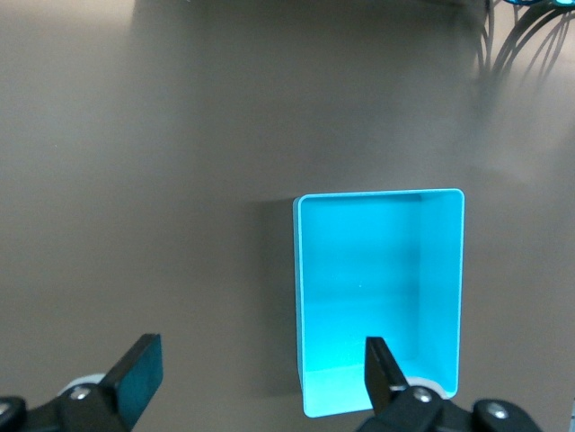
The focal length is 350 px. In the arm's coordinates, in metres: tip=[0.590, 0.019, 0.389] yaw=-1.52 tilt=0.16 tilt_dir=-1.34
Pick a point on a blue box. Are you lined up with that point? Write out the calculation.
Blue box: at (380, 254)
Going straight down, the gripper lands at: (242, 235)
Offset right in the image: about 0.226 m
Offset up in the image: about -0.040 m
Image right, in the arm's axes = (cos(yaw), sin(yaw)) = (cos(-1.52), sin(-1.52)) = (0.051, -0.999)
Image up, in the arm's axes = (-sin(yaw), cos(yaw)) = (0.999, 0.051)
Move = offset right * image right + offset up * image up = 0.226 * (0.051, -0.999) + (-0.040) * (0.999, 0.051) = (-0.028, -0.228) m
Goal = tip + move = (0.590, 0.019) + (-0.028, -0.228) = (0.562, -0.209) m
Length of the move = sqrt((-0.028)^2 + (-0.228)^2) = 0.230 m
Lined up (within 0.02 m)? 0.230 >= 0.02, so no
